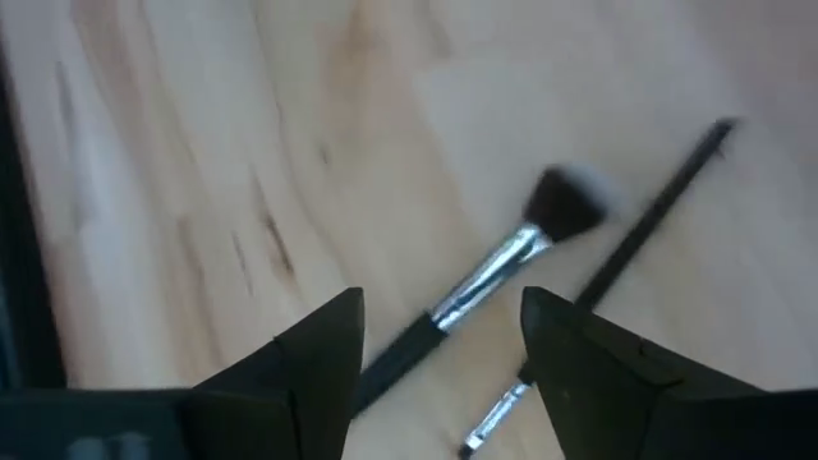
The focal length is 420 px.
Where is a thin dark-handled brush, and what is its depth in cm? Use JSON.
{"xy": [620, 257], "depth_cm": 13.2}
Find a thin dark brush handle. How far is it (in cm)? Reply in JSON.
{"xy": [422, 336], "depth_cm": 14.5}
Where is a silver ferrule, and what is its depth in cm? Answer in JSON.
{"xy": [527, 243], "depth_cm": 13.7}
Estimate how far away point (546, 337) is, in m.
0.091
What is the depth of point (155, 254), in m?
0.199
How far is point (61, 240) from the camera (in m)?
0.222
